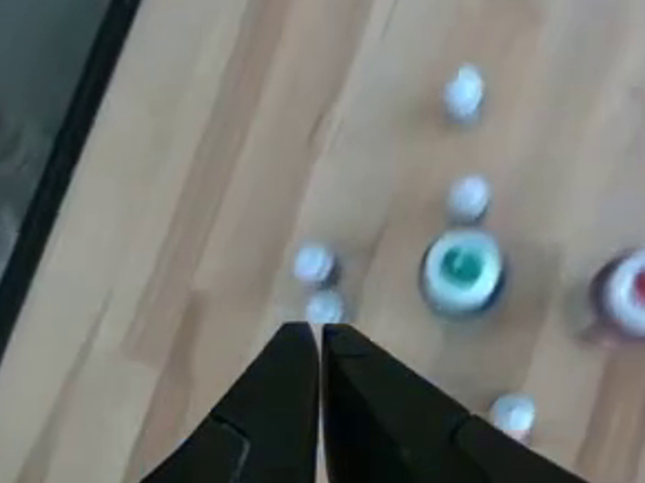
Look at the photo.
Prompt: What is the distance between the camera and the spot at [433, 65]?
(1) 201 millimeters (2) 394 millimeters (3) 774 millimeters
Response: (2)

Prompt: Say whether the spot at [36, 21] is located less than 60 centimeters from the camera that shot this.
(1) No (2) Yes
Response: (2)

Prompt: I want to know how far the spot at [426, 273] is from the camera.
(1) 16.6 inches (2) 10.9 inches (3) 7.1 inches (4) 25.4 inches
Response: (2)

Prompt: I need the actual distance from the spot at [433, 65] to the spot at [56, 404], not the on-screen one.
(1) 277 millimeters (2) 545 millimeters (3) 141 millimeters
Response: (1)

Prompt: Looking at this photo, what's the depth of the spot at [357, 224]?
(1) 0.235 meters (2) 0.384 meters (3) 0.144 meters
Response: (2)

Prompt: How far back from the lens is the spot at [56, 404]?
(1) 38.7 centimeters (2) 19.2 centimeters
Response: (1)

